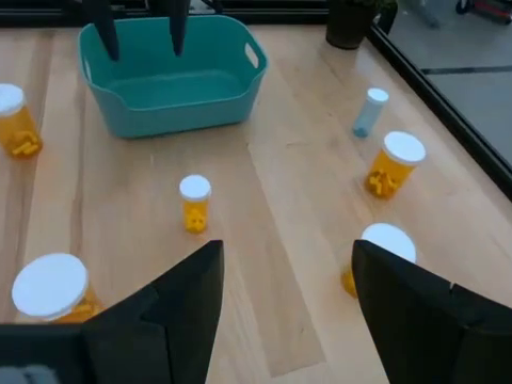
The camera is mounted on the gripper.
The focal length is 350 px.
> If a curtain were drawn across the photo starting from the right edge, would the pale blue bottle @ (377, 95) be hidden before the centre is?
Yes
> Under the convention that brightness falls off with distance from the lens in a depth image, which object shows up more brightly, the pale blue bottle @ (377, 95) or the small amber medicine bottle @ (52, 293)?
The small amber medicine bottle
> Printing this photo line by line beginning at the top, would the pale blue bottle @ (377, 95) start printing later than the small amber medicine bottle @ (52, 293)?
No
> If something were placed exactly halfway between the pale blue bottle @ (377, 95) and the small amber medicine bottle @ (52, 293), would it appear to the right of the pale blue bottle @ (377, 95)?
No
